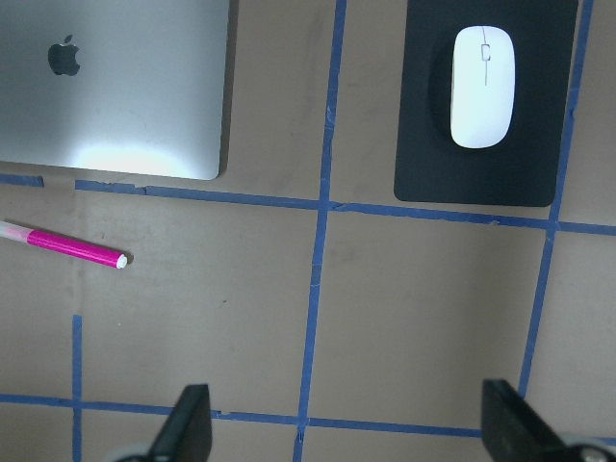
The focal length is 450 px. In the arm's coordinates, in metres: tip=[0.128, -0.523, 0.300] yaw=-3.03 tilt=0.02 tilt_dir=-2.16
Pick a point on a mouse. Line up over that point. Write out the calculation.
Mouse: pixel (484, 57)
Spot straight below the gripper: (318, 258)
Gap right in the image ≈ 0.156 m
Gap up in the image ≈ 0.192 m
Image right, in the arm's axes = (cos(yaw), sin(yaw)) = (cos(-3.03), sin(-3.03)) = (-0.994, -0.111)
Image up, in the arm's axes = (-sin(yaw), cos(yaw)) = (0.111, -0.994)
Move = gap right · image right + gap up · image up = 0.156 · (-0.994, -0.111) + 0.192 · (0.111, -0.994) = (-0.134, -0.208) m
Goal = tip + move = (0.128, -0.523) + (-0.134, -0.208) = (-0.006, -0.731) m
Length of the move = √((-0.134)² + (-0.208)²) = 0.247 m
Already lined up (within 0.02 m)? 0.247 ≥ 0.02, so no
